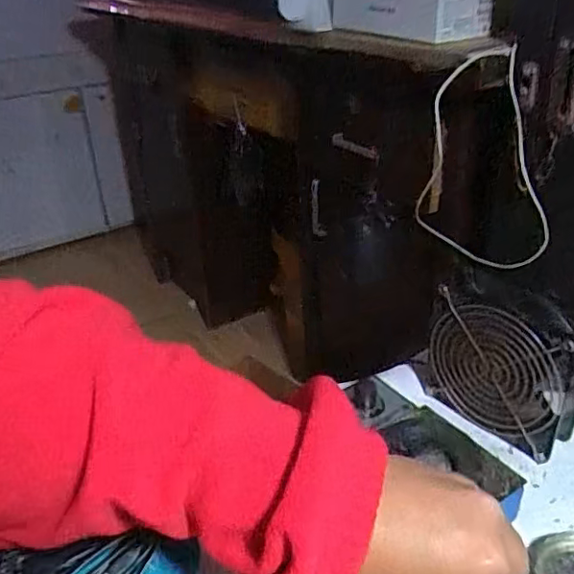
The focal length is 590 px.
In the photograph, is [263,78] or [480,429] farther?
[263,78]

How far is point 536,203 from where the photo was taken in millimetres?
598

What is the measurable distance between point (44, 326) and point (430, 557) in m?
0.21

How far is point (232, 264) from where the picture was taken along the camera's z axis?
134.0cm

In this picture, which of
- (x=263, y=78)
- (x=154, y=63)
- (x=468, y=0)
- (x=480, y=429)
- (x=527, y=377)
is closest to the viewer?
(x=527, y=377)

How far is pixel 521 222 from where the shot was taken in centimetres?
61.4

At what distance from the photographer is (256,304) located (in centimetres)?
136.6

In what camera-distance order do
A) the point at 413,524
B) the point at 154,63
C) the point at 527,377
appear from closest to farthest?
the point at 413,524 → the point at 527,377 → the point at 154,63

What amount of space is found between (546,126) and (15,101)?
162.5 cm

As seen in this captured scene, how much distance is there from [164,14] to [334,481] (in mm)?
1075

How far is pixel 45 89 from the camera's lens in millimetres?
1750

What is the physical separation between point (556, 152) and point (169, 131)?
951 millimetres

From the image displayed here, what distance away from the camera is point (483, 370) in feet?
1.54

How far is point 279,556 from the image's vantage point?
0.26 meters

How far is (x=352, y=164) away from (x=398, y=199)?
4.16 inches

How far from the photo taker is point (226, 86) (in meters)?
1.08

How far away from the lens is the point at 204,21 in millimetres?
975

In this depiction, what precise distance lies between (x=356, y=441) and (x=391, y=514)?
0.04 meters

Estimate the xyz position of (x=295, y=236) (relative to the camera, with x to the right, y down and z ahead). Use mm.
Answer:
(17, -105, 1231)

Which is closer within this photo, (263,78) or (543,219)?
(543,219)

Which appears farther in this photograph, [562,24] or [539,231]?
[539,231]

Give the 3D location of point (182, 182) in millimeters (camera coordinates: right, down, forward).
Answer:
(-239, -239, 1361)

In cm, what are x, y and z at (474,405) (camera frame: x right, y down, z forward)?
(15.6, 9.8, 48.9)
